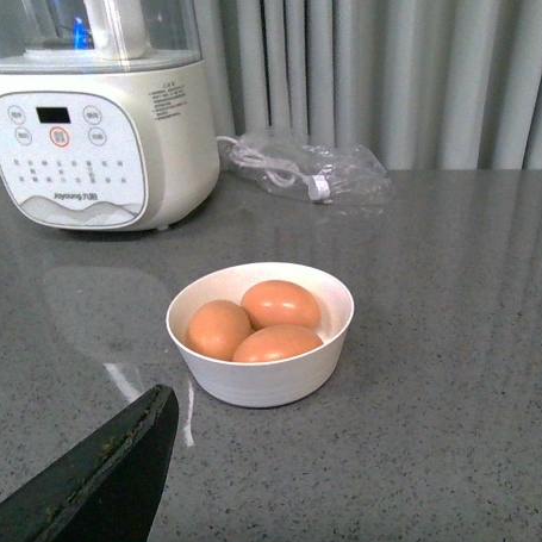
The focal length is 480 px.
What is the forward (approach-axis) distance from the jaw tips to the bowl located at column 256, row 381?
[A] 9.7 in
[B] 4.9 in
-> [B]
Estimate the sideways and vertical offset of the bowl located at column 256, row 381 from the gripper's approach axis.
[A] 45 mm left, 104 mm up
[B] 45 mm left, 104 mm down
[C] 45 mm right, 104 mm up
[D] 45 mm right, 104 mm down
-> [B]
